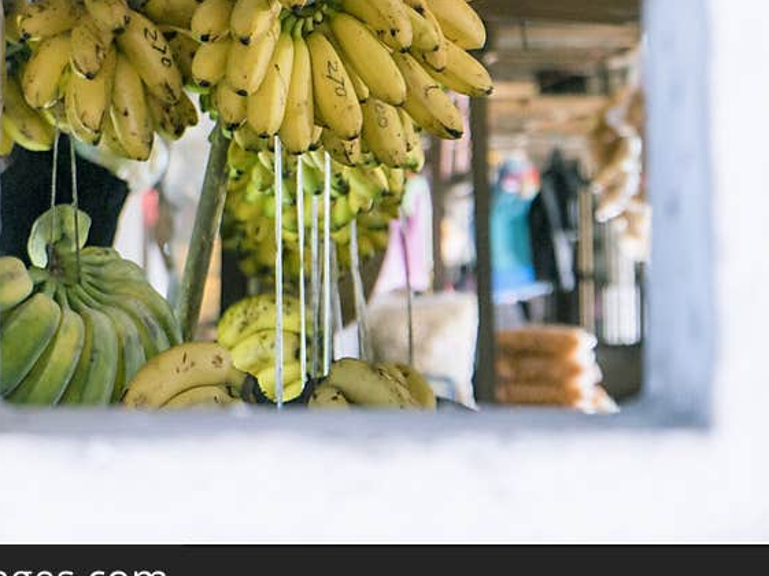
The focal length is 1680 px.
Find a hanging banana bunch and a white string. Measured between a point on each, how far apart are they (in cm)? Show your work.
Hanging banana bunch: at (340, 43), depth: about 184.5 cm
White string: at (280, 273), depth: about 173.5 cm
Gap across the image: about 25.6 cm
Depth gap = 184.5 - 173.5 = 11.0 cm
Straight-line distance = sqrt(gap across the image^2 + depth gap^2) = sqrt(25.6^2 + 11.0^2) = 27.9 cm
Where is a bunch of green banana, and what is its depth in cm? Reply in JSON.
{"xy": [74, 318], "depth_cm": 186.6}
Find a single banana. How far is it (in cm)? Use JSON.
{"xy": [299, 103], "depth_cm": 181.3}
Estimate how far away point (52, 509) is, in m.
1.256
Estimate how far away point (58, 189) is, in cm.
221.4
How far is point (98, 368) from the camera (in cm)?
186.8
